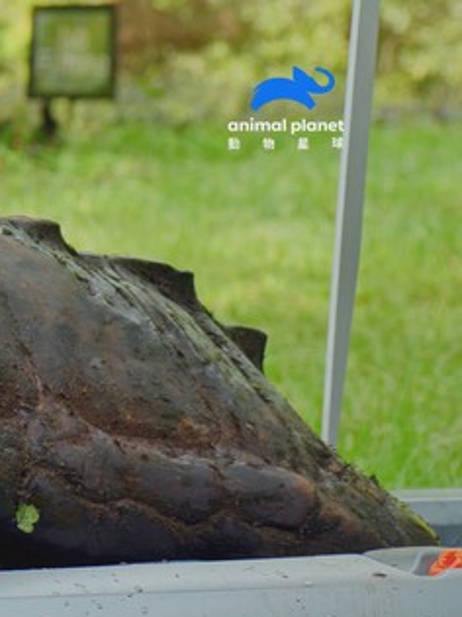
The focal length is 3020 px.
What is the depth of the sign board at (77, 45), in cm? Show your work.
Edges: (72, 5), (72, 98)
Physical size ≈ 25.5 cm
Apparent size = 98 − 5 = 93 px
Distance from the camera = focal length × physical size / apparent size = 3020 × 25.5 / 93 = 828.1 cm
